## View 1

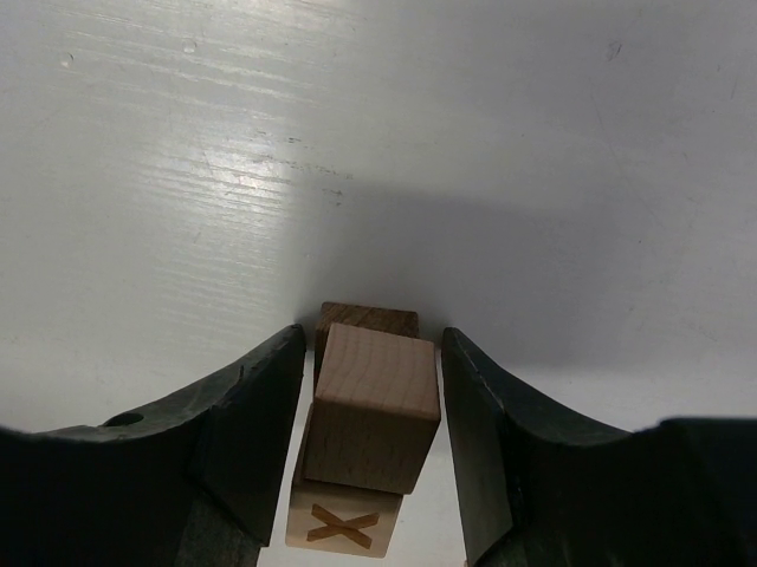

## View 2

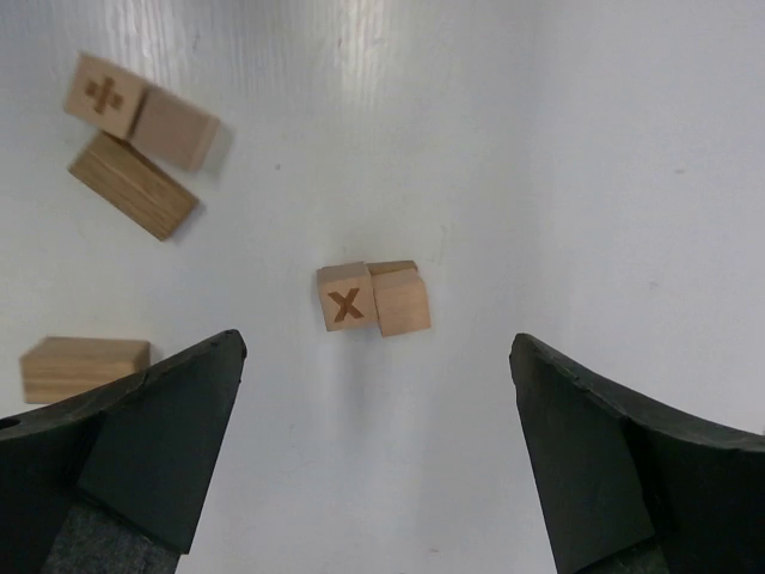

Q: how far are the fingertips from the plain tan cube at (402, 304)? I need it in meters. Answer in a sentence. The gap between the jaw tips and the plain tan cube at (402, 304) is about 0.117 m.
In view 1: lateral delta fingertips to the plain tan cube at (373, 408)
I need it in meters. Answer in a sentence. I need to move sideways to line up with the plain tan cube at (373, 408), and the move is 0.002 m right.
